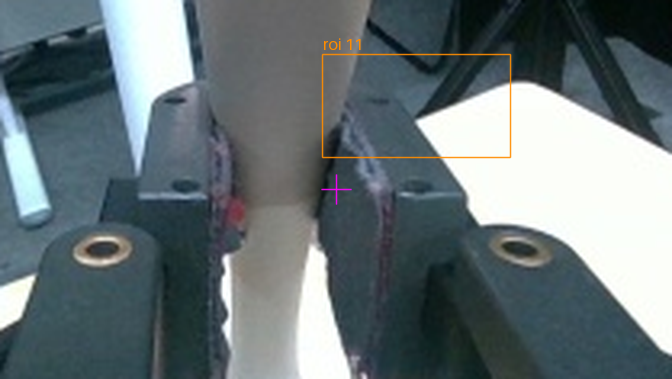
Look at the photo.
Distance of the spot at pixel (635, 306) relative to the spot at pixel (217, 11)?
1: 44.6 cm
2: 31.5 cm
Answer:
1
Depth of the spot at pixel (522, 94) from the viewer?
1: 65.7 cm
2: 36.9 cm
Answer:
1
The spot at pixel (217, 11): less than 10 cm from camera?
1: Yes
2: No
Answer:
1
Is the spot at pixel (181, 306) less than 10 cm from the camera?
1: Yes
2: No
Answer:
1
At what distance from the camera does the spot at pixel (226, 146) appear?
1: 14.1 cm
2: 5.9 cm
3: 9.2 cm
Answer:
3
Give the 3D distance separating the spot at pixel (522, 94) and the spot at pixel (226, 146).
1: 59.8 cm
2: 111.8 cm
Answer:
1
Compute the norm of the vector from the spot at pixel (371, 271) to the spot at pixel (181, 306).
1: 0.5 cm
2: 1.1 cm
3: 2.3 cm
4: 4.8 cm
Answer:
3
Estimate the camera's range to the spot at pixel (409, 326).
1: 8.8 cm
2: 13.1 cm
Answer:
1
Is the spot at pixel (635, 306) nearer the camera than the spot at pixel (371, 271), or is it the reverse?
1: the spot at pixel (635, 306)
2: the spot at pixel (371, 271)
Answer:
2
